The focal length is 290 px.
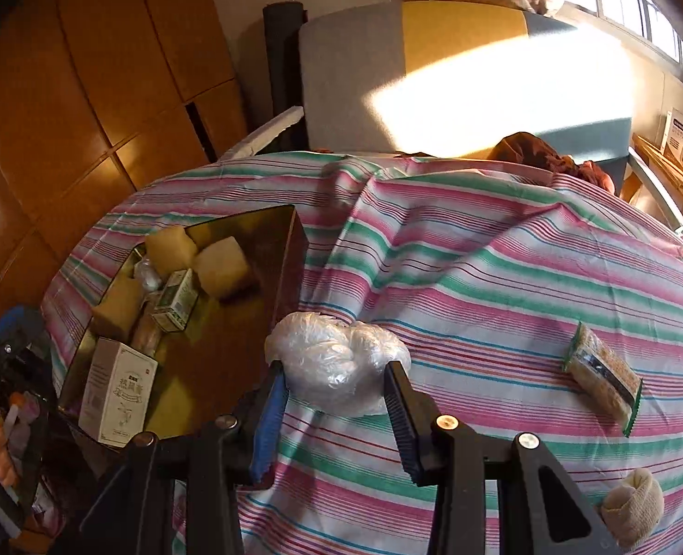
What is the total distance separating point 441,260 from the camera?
282 mm

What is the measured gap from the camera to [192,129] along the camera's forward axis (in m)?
0.990

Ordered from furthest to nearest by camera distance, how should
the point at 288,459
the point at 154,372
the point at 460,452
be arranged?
the point at 154,372 → the point at 288,459 → the point at 460,452

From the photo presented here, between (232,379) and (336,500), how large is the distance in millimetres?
141

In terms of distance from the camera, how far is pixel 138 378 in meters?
0.205

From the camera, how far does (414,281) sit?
26.7 cm

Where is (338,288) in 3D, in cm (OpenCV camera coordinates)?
(-0.3, 1.0, 26.6)

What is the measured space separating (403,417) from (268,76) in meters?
1.460

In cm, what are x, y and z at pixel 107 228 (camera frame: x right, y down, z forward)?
(-64.4, -14.7, 58.0)

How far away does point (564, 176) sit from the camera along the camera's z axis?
0.297 m

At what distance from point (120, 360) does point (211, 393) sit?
93 mm

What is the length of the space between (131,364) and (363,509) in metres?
0.230

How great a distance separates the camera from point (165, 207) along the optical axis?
534mm

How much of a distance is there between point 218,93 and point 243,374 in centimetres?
130.8

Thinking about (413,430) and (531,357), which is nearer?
(413,430)

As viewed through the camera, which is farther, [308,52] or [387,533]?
[308,52]

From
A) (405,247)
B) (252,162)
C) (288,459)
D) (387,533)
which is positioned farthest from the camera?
(252,162)

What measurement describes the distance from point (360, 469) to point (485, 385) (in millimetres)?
115

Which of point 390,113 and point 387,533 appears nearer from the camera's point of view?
point 387,533

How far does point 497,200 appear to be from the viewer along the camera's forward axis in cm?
31.5

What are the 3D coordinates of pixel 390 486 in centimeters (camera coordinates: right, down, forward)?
(3.4, 14.2, 15.4)

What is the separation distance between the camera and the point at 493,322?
22.8 cm

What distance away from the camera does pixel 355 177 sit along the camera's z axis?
0.403 metres
